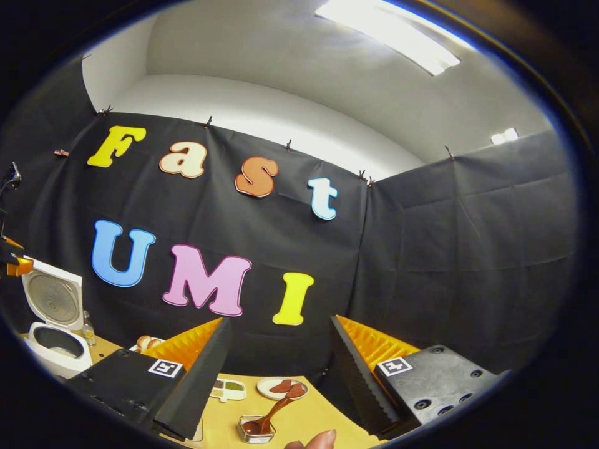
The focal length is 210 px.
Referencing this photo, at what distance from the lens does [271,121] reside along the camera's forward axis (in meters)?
1.303

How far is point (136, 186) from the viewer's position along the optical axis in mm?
699

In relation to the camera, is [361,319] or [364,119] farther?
[364,119]

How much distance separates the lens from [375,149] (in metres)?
1.855

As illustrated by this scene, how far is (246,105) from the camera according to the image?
1.214m

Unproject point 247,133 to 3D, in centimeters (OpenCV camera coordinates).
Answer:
(-32.6, -67.8, 115.4)

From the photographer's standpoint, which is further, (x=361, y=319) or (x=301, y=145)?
(x=301, y=145)

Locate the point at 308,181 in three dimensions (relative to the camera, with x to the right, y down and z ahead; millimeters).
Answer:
(57, -293, 1170)

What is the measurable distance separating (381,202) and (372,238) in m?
0.291

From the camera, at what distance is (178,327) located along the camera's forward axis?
25.73 inches

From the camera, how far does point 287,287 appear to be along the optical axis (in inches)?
36.26

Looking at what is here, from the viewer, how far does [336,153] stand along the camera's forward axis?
1.525m

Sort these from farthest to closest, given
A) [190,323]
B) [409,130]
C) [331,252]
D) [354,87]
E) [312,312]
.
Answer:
[409,130] → [354,87] → [331,252] → [312,312] → [190,323]

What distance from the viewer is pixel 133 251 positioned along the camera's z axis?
647 millimetres

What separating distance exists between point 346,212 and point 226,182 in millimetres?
739

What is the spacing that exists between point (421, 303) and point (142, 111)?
1.928 m

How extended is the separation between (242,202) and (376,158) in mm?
1519

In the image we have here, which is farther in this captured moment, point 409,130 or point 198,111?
point 409,130

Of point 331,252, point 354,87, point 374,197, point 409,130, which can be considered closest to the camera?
point 331,252

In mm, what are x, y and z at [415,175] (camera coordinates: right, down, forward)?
(759, -359, 1109)

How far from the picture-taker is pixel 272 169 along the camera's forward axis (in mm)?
1068

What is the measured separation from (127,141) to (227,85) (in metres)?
0.968

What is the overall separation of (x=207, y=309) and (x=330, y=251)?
0.721 m
